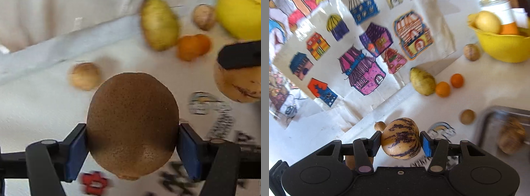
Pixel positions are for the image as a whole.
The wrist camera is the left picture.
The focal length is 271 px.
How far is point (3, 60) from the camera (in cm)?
20.5
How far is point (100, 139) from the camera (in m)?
0.130
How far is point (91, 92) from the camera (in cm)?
24.5
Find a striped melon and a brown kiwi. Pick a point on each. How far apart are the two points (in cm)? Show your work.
Striped melon: at (245, 82), depth ≈ 18.4 cm
Brown kiwi: at (132, 125), depth ≈ 12.8 cm
Gap in the image plane ≈ 8.4 cm
Depth gap = 18.4 - 12.8 = 5.6 cm
Distance = √(gap in the image plane² + depth gap²) = √(8.4² + 5.6²) = 10.1 cm
